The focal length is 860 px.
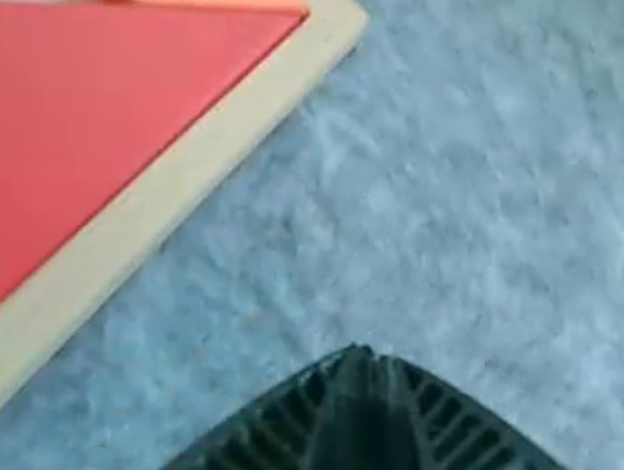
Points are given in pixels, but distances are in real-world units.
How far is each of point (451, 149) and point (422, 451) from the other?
0.309 feet

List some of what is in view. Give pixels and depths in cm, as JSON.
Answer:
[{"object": "red triangle", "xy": [67, 117], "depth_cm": 15.6}, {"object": "tray", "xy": [124, 249], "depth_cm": 15.1}]

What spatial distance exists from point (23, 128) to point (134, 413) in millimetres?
51

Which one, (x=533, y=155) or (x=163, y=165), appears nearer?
(x=163, y=165)

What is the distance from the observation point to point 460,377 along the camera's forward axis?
0.540 feet

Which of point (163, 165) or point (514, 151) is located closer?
point (163, 165)

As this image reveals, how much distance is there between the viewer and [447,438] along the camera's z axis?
0.342 feet

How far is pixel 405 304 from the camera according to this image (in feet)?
0.55

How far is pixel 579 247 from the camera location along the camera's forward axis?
0.598 ft

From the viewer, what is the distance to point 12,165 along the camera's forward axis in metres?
0.15

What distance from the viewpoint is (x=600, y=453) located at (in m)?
0.17

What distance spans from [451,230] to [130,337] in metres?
0.07

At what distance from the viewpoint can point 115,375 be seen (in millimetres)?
151

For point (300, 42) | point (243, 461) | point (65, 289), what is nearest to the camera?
point (243, 461)

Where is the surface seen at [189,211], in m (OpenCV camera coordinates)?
(-0.022, -0.004, 0.163)

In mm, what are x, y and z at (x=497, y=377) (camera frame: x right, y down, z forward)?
(36, 28, 166)

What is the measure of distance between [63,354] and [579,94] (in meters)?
0.13

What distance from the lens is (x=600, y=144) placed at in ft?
0.64
